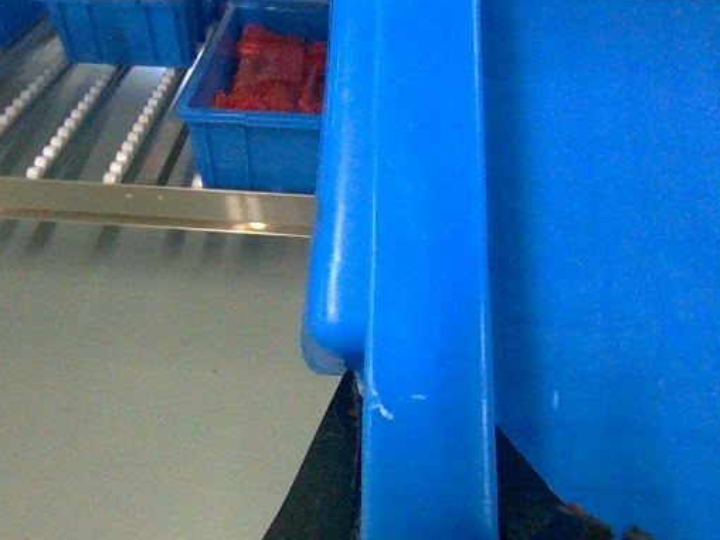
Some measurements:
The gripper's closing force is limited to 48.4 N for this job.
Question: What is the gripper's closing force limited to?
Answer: 48.4 N

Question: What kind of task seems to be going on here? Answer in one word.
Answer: Picking

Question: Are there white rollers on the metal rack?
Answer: Yes, there are rows of them.

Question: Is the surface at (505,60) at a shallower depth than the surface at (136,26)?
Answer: Yes

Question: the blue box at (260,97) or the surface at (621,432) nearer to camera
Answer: That would be the surface at (621,432).

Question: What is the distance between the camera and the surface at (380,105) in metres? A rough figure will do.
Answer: Looks like 0.07 m.

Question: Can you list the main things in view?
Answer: Blue bins, red packages, metal rack with white rollers, floor

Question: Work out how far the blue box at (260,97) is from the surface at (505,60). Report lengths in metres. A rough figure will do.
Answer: roughly 0.94 m

